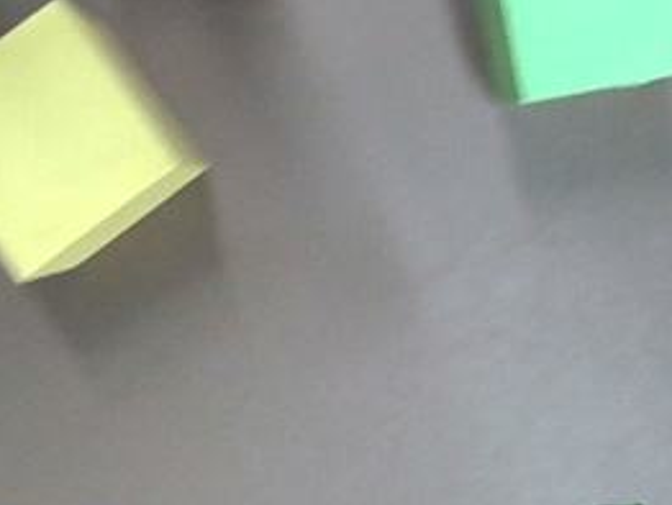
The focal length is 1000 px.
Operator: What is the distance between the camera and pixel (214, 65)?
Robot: about 356 mm
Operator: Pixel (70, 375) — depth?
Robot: about 364 mm
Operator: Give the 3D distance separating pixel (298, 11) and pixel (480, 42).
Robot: about 67 mm
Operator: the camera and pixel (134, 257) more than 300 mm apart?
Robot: yes
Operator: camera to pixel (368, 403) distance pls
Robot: about 363 mm
